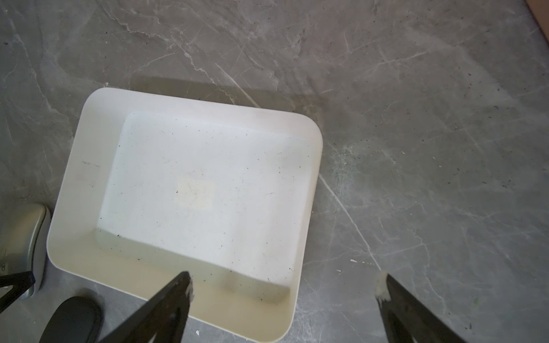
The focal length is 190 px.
Of the two, the surface at (248, 122) and the surface at (165, 84), which one is farther back? Answer in a sentence.
The surface at (165, 84) is the more distant one.
I'd like the distance from the camera to the surface at (74, 20). No need to be exact. Tell me briefly.
Around 296 millimetres.
How far back from the lens is the surface at (277, 145)? No need to be exact. Tell me briefly.
Close to 220 millimetres.
How much farther off is the surface at (78, 309) than the surface at (483, 199)? No need to be exact. Tell me briefly.
Just about 49 millimetres.
how far is the surface at (277, 145) from the surface at (165, 84) in real life
No need to be exact. Tell me briefly.
About 174 millimetres, straight-line.
